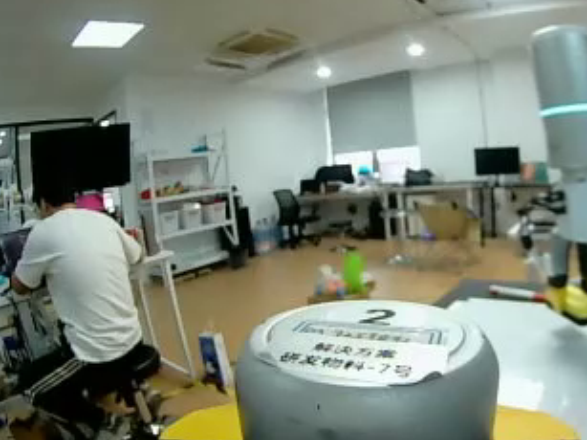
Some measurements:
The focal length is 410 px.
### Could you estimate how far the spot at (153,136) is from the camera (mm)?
4794 millimeters.

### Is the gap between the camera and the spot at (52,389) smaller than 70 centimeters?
No.

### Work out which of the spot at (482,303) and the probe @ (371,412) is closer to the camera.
The nearer one is the probe @ (371,412).

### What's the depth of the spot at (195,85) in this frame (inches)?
200.9 inches, roughly.

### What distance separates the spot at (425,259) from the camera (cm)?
About 420.9 centimeters from the camera.

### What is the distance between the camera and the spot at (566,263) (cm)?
46.9 centimeters from the camera.

